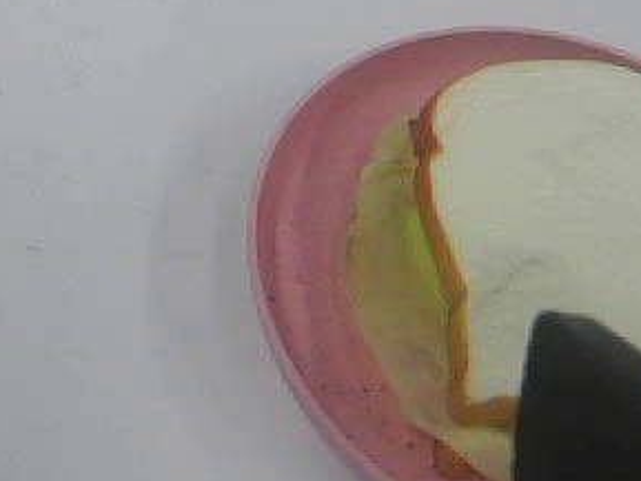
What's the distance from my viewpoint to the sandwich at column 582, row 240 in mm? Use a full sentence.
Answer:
The sandwich at column 582, row 240 sits 384 mm from the camera.
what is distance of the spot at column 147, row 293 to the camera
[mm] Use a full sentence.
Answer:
The depth of the spot at column 147, row 293 is 411 mm.
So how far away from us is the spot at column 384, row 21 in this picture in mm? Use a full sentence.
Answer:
The spot at column 384, row 21 has a depth from the camera of 494 mm.
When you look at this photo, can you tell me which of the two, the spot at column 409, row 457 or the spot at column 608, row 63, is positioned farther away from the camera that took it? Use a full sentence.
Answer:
Given the spot at column 409, row 457 and the spot at column 608, row 63, the farther one from the lens is the spot at column 608, row 63.
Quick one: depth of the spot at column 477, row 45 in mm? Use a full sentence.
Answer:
The spot at column 477, row 45 is at a depth of 455 mm.
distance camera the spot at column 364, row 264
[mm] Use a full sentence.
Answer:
Measured from the camera, the spot at column 364, row 264 is 405 mm away.
